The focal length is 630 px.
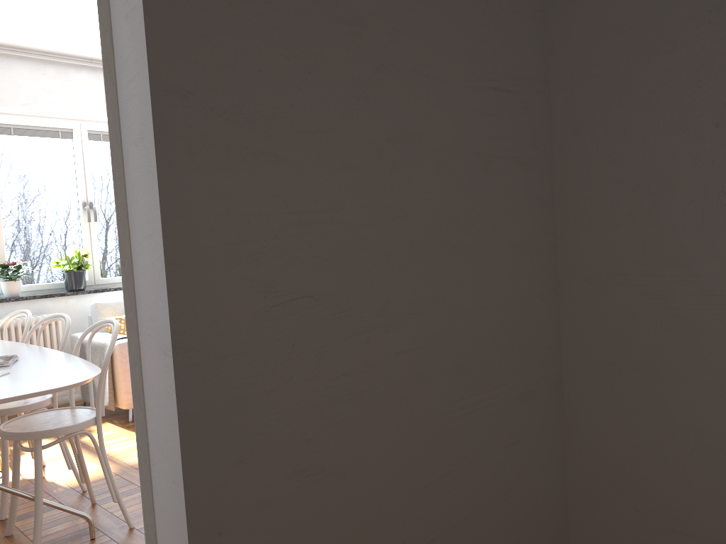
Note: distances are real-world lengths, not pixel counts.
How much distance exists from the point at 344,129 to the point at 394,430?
0.58 metres

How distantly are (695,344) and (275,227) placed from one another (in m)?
1.02

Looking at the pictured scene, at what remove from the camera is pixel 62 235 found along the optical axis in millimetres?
5535

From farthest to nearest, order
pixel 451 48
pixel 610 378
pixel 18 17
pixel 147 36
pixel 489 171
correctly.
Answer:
pixel 18 17 > pixel 610 378 > pixel 489 171 > pixel 451 48 > pixel 147 36

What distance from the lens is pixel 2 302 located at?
495 cm

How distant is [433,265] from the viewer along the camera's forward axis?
130cm

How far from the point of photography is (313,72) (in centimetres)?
107

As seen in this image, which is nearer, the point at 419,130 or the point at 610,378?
the point at 419,130

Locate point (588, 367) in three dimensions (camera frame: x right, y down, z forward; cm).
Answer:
(58, 22, 163)

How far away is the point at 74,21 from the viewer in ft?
14.8

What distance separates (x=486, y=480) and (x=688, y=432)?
490mm

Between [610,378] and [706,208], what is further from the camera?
[610,378]

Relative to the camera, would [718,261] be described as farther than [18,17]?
No

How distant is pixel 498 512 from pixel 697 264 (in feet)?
2.39

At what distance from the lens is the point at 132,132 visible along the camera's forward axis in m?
0.92

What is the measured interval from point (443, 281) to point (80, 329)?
15.9 feet

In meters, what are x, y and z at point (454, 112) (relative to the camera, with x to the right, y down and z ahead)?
(0.20, -0.37, 1.35)

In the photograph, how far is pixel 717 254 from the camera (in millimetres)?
1389

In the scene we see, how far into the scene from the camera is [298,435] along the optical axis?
105cm

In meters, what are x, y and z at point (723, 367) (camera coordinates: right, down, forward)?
(0.80, 0.19, 1.40)

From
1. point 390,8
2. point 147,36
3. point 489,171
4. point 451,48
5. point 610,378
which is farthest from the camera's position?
point 610,378

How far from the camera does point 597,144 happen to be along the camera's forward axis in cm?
156

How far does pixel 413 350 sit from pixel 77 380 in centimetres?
154
